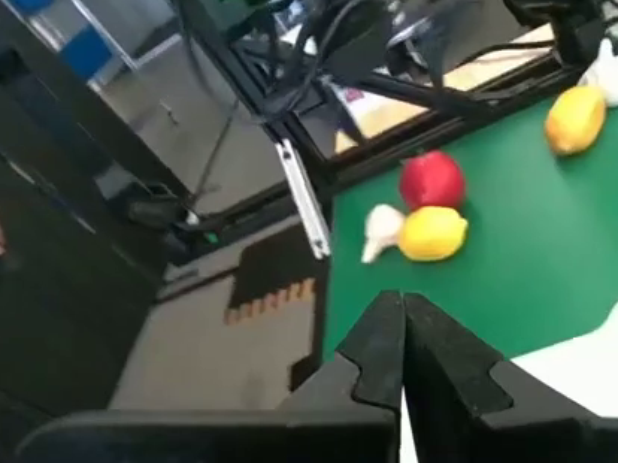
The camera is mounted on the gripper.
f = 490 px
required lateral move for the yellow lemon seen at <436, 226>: Right
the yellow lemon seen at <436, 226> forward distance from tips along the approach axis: 13.0 inches
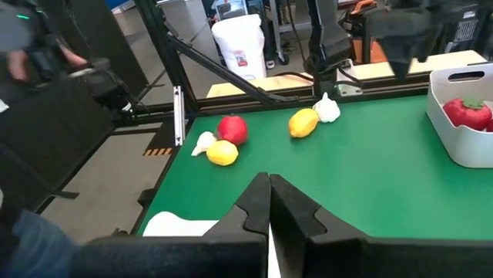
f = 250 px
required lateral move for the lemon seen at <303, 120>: Right
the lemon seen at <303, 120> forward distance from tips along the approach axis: 16.1 inches
